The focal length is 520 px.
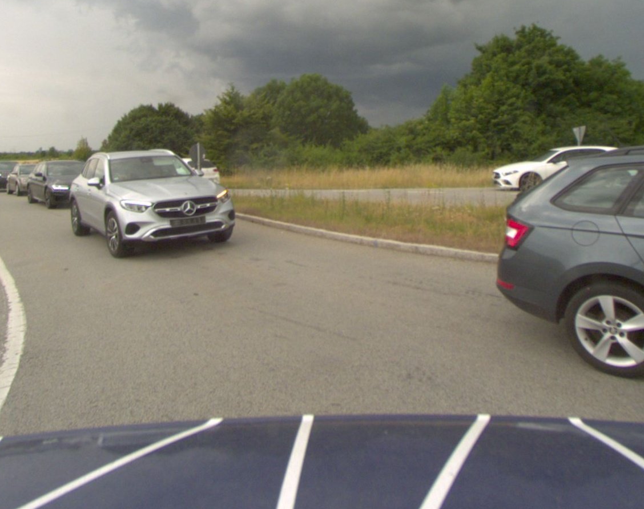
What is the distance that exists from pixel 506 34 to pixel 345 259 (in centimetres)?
3357

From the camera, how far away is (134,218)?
759cm

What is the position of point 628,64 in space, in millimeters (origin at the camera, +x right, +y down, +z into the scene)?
(20061, -12310, 32659)

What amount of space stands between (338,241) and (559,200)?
5.03 m

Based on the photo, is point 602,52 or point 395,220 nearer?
point 395,220

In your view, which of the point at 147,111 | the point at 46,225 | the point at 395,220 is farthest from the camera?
the point at 147,111

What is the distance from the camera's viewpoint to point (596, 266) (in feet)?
11.0

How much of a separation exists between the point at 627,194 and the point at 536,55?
34.6m

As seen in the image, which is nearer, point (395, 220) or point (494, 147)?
point (395, 220)

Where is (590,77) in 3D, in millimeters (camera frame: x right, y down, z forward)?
(18113, -11866, 33810)

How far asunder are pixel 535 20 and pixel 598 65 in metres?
5.02

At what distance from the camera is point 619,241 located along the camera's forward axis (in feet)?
11.1

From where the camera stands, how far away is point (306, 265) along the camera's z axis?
749 centimetres

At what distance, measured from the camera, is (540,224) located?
3.68 m

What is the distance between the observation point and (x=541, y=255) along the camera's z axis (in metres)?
3.67

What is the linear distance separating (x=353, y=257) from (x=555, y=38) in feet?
108

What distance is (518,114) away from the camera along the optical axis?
31.9m

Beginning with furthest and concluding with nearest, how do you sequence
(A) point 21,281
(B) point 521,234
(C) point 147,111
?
(C) point 147,111 > (A) point 21,281 > (B) point 521,234

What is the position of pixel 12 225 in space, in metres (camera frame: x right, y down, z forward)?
(-7.83, -0.74, 13.07)

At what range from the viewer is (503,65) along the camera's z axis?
107 feet

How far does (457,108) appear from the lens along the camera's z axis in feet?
108

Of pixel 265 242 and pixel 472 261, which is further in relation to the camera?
pixel 265 242

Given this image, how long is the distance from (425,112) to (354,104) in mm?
5910
